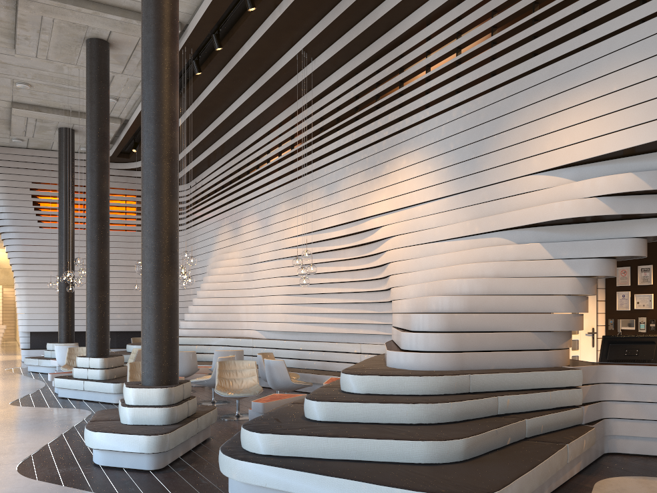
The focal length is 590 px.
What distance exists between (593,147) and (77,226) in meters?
15.4

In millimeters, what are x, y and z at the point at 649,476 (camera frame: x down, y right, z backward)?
(2025, 2836, -5032)

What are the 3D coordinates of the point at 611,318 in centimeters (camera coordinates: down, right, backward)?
(104, 407, -846)

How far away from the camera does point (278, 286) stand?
11.7m

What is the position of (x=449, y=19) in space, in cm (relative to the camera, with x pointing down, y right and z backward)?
(-279, 150, -767)

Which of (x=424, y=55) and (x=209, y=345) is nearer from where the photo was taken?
(x=424, y=55)

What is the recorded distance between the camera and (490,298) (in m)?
5.83

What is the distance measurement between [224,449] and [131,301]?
48.4 ft

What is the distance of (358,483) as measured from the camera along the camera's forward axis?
3.62 m

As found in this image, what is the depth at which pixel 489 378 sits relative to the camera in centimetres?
513

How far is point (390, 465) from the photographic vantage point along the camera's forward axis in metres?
3.98

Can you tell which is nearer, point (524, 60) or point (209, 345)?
point (524, 60)

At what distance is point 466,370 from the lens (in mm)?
5351

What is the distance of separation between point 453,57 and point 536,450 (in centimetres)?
763

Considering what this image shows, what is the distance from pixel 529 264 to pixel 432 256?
5.09 ft

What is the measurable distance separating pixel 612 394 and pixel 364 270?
456cm

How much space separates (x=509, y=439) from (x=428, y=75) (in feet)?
16.4

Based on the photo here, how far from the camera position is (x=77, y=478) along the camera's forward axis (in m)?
4.92

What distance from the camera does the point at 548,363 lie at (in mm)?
5667

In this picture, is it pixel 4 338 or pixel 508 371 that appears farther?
pixel 4 338

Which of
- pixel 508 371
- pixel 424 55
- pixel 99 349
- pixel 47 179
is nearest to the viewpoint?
pixel 508 371

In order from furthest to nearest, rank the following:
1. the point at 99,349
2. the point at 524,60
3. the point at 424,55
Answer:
the point at 99,349 → the point at 424,55 → the point at 524,60

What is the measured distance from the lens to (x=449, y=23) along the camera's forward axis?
7704 mm
